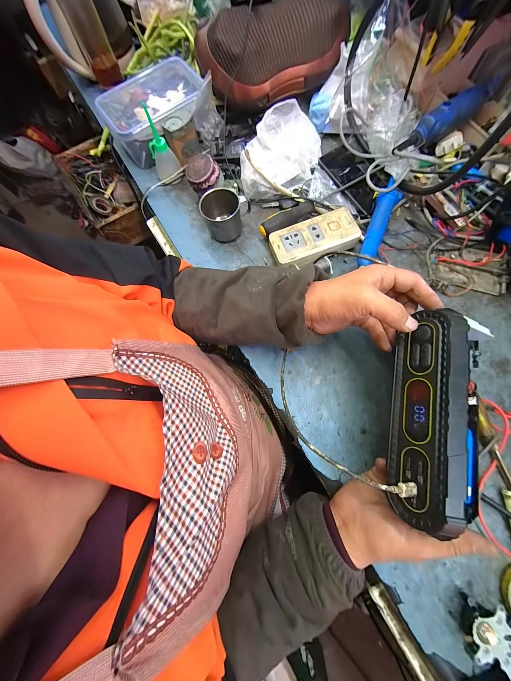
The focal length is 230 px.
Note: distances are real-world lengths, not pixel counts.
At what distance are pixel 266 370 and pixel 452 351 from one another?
0.235 meters

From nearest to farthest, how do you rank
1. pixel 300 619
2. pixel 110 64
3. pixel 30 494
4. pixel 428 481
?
pixel 30 494 < pixel 428 481 < pixel 300 619 < pixel 110 64

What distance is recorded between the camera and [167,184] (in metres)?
0.484

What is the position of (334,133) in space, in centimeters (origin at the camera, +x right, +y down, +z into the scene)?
(17.5, -45.8, 50.9)

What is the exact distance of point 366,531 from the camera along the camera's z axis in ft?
0.837

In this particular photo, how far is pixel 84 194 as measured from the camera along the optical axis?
24.52 inches

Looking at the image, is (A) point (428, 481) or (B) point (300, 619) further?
(B) point (300, 619)

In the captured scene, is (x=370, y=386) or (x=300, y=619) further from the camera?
(x=370, y=386)

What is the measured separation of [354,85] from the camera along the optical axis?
16.71 inches

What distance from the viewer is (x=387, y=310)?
0.235 meters

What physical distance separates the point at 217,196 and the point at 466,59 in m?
0.547

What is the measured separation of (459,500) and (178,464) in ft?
0.788

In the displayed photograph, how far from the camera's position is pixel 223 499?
22.7cm

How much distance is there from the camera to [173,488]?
165mm

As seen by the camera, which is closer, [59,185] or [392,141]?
[392,141]

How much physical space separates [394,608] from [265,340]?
1.331 ft

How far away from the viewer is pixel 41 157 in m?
1.286

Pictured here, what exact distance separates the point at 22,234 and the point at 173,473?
0.236 metres

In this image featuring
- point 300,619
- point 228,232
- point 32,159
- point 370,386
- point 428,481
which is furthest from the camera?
point 32,159

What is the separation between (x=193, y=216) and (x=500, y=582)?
0.733 metres

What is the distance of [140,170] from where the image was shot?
1.651ft

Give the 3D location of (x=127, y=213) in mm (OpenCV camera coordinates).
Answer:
(-329, -328, 593)

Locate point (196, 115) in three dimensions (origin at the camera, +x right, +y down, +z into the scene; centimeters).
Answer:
(-12.1, -46.1, 47.2)
